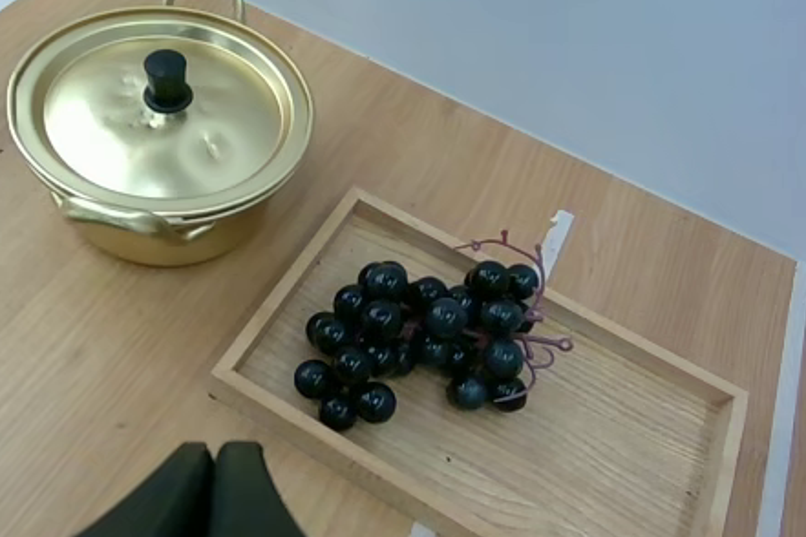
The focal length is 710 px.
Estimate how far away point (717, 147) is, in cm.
46.9
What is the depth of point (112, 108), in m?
0.390
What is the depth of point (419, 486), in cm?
34.4
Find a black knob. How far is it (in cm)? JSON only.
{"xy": [167, 77], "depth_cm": 37.2}
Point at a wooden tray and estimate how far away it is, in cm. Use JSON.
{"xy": [622, 495], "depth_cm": 37.1}
